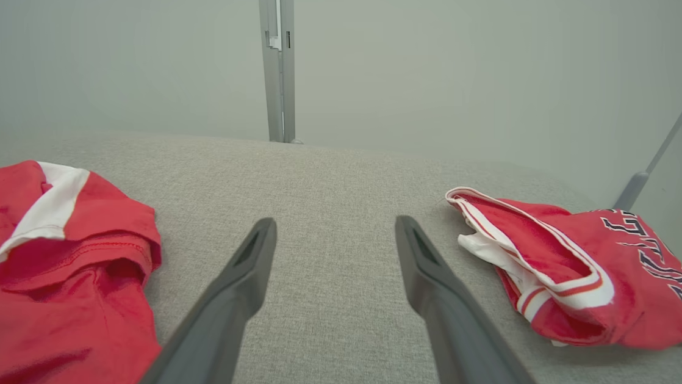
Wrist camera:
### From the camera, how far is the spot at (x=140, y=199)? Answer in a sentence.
The z-distance from the camera to the spot at (x=140, y=199) is 30.1 cm.

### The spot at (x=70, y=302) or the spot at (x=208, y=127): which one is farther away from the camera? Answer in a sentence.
Comparing how far the spot at (x=70, y=302) and the spot at (x=208, y=127) are from the camera, the farther is the spot at (x=208, y=127).

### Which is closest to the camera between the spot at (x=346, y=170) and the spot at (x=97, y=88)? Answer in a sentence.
Comparing the spot at (x=346, y=170) and the spot at (x=97, y=88), the smaller distance from the camera belongs to the spot at (x=346, y=170).

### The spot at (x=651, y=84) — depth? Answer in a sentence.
The depth of the spot at (x=651, y=84) is 71.5 cm.

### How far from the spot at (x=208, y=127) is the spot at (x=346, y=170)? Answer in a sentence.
A straight line from the spot at (x=346, y=170) to the spot at (x=208, y=127) would be 57.5 cm long.

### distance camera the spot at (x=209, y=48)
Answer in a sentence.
The camera is separated from the spot at (x=209, y=48) by 70.9 cm.

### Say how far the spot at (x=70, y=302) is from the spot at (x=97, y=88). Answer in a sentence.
From the spot at (x=70, y=302) to the spot at (x=97, y=88) it is 85.7 cm.

